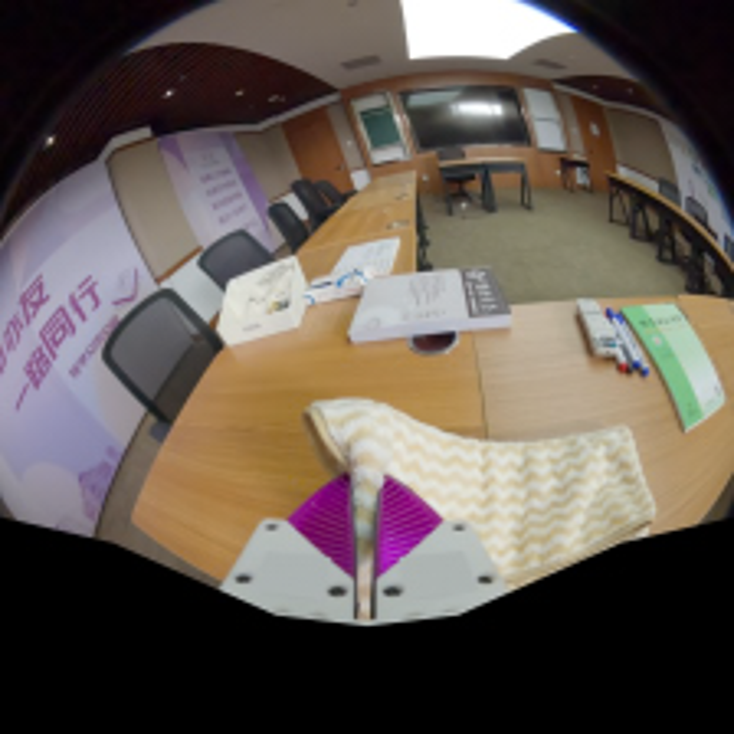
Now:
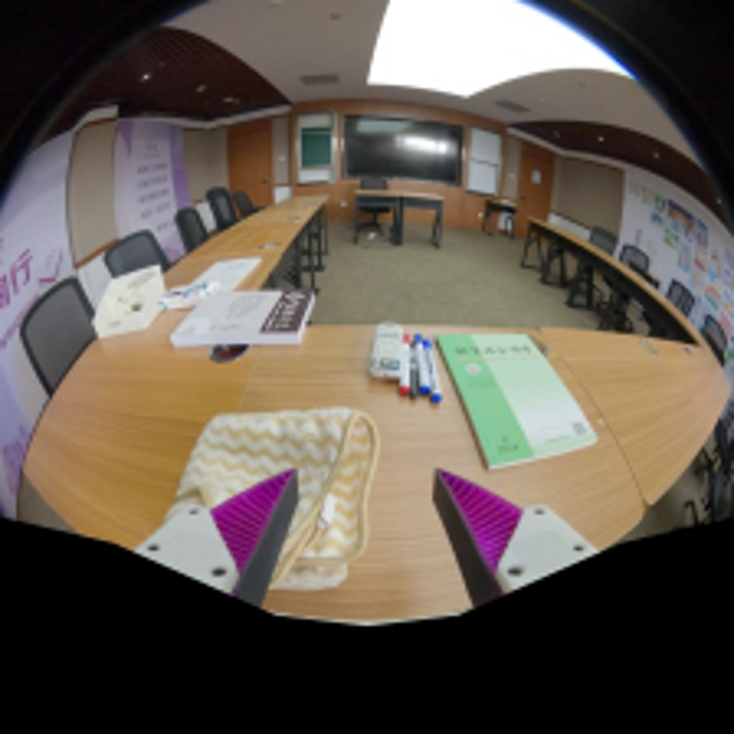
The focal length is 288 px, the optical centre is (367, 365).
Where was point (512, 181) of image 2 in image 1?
[576, 136]
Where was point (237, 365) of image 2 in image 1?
[453, 356]
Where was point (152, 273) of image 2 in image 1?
[287, 266]
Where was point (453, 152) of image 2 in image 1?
[513, 112]
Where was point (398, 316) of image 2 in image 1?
[517, 284]
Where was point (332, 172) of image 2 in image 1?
[404, 148]
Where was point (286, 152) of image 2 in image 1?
[352, 136]
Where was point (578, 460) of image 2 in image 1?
[720, 419]
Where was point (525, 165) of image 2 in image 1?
[582, 118]
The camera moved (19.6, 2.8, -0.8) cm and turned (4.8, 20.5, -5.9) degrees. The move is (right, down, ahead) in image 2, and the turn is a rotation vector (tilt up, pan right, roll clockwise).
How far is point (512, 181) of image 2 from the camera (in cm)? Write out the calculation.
Match in image 1: (576, 136)
Lens distortion: too large to triangulate
Estimated depth ~ 464.1 cm
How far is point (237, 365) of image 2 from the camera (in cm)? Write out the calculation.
Match in image 1: (453, 356)
Lens distortion: too large to triangulate
Estimated depth ~ 45.6 cm
